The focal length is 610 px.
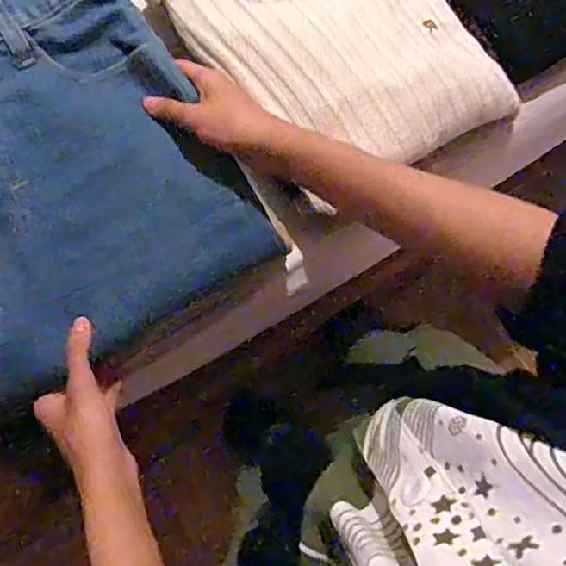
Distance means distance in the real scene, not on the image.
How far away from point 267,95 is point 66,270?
0.23m

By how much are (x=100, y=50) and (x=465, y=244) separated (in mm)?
303

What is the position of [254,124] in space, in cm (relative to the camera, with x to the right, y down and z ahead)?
(-2.0, -11.2, 41.8)

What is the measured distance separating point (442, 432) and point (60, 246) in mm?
301

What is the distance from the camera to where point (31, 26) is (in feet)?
1.43

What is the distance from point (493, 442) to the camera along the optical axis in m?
0.25

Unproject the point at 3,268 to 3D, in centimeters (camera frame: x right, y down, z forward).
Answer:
(-20.3, -1.2, 43.3)

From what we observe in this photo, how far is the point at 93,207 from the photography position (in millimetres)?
455

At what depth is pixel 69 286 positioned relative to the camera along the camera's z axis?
0.45m

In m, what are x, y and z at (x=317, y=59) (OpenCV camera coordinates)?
(0.029, -0.193, 0.511)

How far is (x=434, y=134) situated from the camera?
21.28 inches

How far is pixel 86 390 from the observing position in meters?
0.43

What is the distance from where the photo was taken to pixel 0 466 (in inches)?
16.33

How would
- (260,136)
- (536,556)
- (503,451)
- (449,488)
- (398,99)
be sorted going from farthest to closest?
(398,99)
(260,136)
(449,488)
(503,451)
(536,556)

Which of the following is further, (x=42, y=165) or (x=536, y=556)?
(x=42, y=165)

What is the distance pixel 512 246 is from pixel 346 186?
0.11 m

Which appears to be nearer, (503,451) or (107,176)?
(503,451)

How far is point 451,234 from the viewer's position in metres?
0.39

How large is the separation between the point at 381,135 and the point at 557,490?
349 millimetres

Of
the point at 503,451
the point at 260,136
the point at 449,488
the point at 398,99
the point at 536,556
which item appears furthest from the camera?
the point at 398,99

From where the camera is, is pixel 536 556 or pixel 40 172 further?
pixel 40 172

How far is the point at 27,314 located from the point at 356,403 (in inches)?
9.65

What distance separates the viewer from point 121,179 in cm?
45.9
